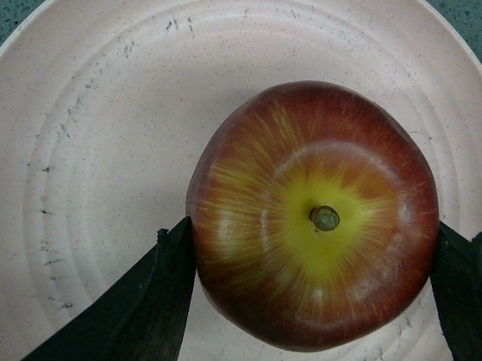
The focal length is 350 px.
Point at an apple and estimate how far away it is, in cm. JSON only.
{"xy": [313, 208], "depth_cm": 8.7}
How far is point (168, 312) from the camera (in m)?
0.079
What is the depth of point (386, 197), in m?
0.088
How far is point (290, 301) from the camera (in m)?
0.084
